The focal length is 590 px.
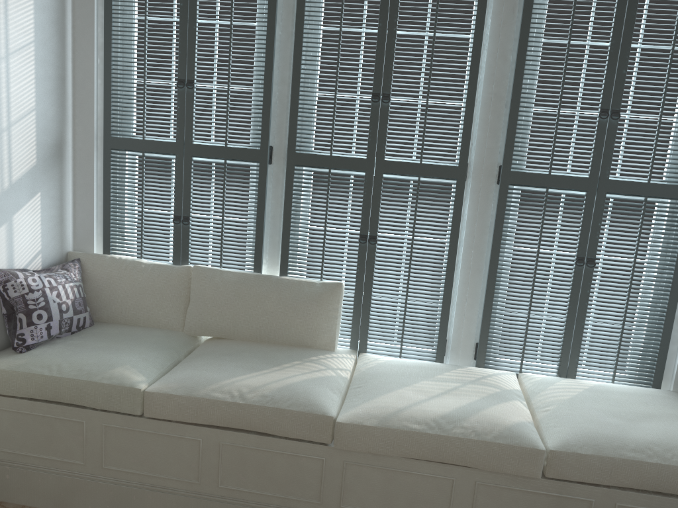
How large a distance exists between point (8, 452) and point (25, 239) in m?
0.95

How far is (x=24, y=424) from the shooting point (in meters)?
2.47

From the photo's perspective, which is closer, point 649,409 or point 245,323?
point 649,409

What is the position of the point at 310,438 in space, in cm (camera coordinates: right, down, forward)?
(-11, 72, 228)

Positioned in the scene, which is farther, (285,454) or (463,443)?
(285,454)

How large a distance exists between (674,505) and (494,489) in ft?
2.07

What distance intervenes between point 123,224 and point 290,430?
57.9 inches

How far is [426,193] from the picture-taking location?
2796 mm

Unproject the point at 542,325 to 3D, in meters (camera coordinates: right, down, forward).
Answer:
(0.98, 0.35, 2.83)

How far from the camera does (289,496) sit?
92.2 inches

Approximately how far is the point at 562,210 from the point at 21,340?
2.49m

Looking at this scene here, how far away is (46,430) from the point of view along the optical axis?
2458 millimetres

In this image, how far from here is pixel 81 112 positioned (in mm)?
2999

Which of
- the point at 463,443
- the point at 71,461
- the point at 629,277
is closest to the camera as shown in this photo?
the point at 463,443

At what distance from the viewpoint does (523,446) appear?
84.0 inches

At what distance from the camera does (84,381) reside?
7.82 ft

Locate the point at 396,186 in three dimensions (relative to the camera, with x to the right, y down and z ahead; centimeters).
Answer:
(27, -32, 281)

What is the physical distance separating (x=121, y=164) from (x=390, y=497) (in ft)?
6.90

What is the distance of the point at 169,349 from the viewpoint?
2.73m

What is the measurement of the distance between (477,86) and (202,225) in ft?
4.93

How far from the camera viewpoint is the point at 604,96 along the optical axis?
8.52 ft

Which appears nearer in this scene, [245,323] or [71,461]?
[71,461]

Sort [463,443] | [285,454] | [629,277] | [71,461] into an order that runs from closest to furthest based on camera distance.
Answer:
[463,443] → [285,454] → [71,461] → [629,277]
